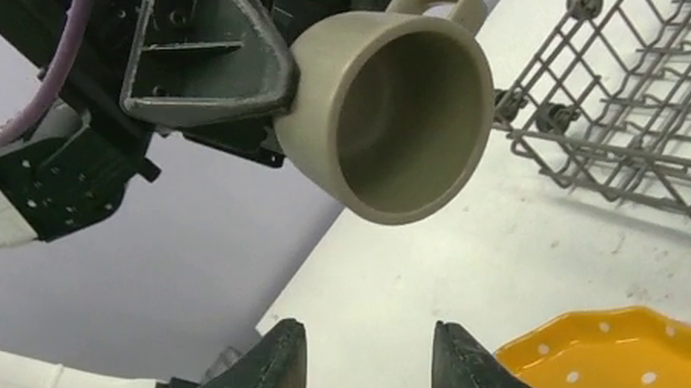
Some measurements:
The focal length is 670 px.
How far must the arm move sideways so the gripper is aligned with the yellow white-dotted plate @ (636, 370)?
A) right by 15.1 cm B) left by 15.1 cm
A)
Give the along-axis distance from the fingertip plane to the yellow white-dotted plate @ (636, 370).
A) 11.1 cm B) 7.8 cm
A)
